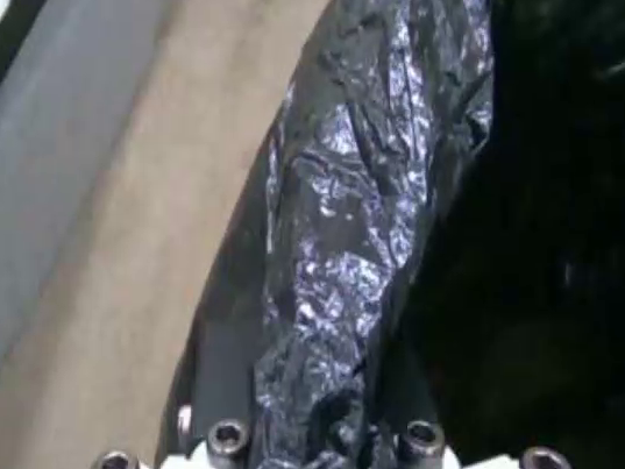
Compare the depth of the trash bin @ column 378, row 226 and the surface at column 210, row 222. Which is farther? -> The surface at column 210, row 222
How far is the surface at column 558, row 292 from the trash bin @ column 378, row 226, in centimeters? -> 13.4 cm
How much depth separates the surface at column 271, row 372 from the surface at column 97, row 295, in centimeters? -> 54.5 cm
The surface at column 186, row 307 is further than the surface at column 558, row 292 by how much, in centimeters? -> 41.4 cm
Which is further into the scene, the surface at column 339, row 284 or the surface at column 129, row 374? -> The surface at column 129, row 374
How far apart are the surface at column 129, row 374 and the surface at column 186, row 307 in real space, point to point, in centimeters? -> 8.6 cm
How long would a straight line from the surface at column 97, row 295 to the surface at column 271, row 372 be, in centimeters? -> 60.0 cm
